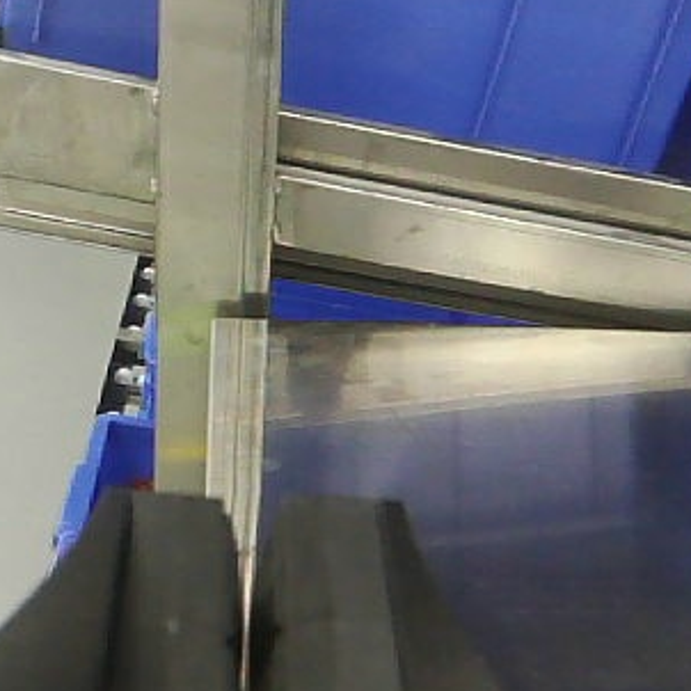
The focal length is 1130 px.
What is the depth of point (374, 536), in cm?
10.4
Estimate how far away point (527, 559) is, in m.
0.38
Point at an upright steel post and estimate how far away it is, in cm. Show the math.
Pixel: (220, 104)
Edges: (160, 157), (276, 159)
Size in the image = sqrt((276 - 160)^2 + (159 - 157)^2) = 116 px
Actual size ≈ 6.1 cm
Depth = focal length * actual size / size in the image = 1130 * 6.1 / 116 = 59.4 cm
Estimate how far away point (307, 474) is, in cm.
41.5
